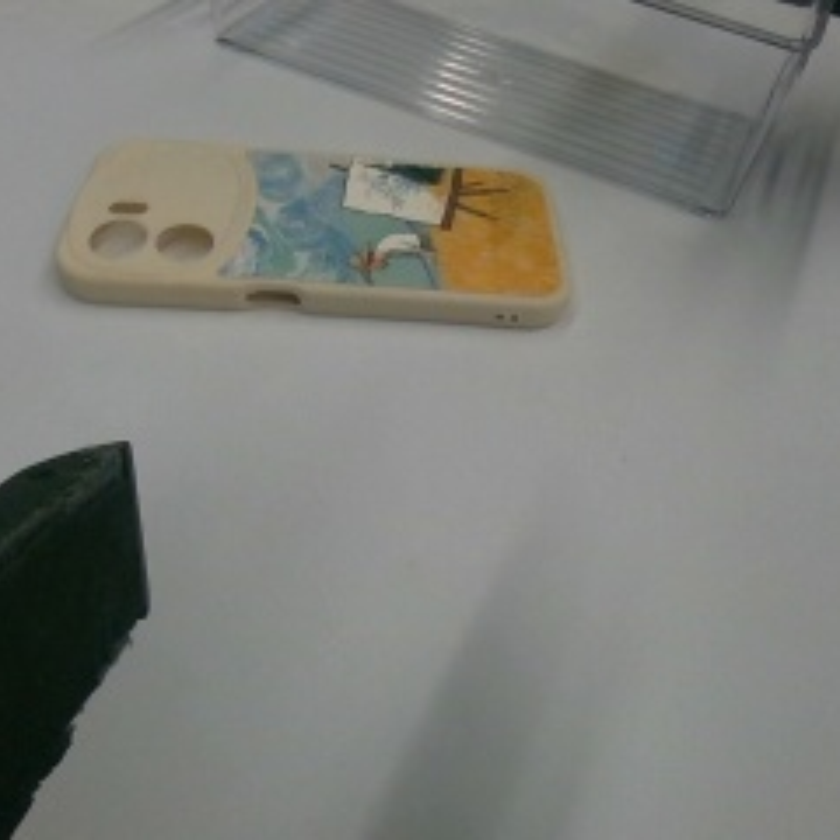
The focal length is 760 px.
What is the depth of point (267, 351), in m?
0.243
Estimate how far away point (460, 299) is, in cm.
25.4
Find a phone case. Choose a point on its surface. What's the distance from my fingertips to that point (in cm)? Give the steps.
Where the fingertips would meet: pixel (509, 470), depth ≈ 11.4 cm
Phone case: pixel (215, 225), depth ≈ 26.2 cm
Ahead = object depth - fingertip depth = 26.2 - 11.4 = 14.8 cm
Right of the fingertips ≈ -8.9 cm
Down from the fingertips ≈ -7.5 cm
Straight-line distance = sqrt(ahead^2 + right^2 + down^2) = sqrt(14.8^2 + (-8.9)^2 + (-7.5)^2) = 18.8 cm
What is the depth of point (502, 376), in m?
0.248
